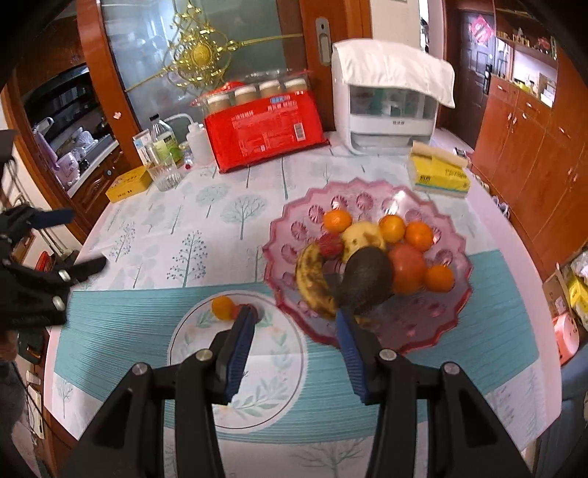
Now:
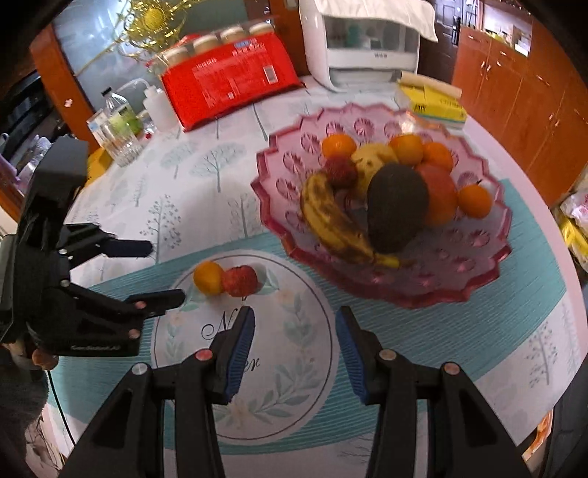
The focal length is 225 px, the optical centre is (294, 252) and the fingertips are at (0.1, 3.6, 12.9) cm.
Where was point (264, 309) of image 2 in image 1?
[259, 337]
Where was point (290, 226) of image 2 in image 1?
[284, 284]
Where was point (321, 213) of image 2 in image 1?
[306, 279]
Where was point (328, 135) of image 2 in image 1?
[333, 207]
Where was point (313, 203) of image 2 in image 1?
[303, 271]
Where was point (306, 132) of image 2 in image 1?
[314, 204]
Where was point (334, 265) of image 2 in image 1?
[306, 319]
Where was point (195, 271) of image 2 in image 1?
[213, 300]
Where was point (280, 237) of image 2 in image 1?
[275, 292]
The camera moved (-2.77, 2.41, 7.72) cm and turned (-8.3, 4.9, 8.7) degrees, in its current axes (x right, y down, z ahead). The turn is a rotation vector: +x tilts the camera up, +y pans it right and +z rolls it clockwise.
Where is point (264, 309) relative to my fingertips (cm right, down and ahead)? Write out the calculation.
In image 1: (259, 337)
Lens distortion: too large to triangulate
Depth ≈ 21.1 cm
Right of the camera ≈ -2.9 cm
Down from the camera ≈ 5.5 cm
From the fingertips = (right, down, depth) - fingertips = (-2.9, 5.5, 21.1) - (0.1, 3.6, 12.9) = (-3.0, 1.9, 8.2) cm
Between the fingers? no
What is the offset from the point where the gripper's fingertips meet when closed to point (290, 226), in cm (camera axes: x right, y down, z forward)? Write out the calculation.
In image 1: (284, 284)
Lens distortion: small
Corrected for the turn = (284, 284) rotated by (8.3, -4.9, -8.7) degrees = (267, 254)
Disparity in y = 254 - 226 = 28 px
Pixels from centre = 254 - 252 = 2 px
Depth = (focal length * move down - pixels from centre * move ahead) / disparity = (225 * 2.41 - 2 * 7.72) / 28 = (542.25 - 15.44) / 28 = 526.81 / 28 = 18.8 cm
Right of the camera = (x - centre x) * depth / focal length = (290 - 294) * 18.8 / 225 = -0.3 cm
Down from the camera = (y - centre y) * depth / focal length = (226 - 252) * 18.8 / 225 = -2.2 cm
From the fingertips = (right, down, depth) - fingertips = (-0.3, -2.2, 18.8) - (0.1, 3.6, 12.9) = (-0.4, -5.8, 5.9) cm
Between the fingers? no
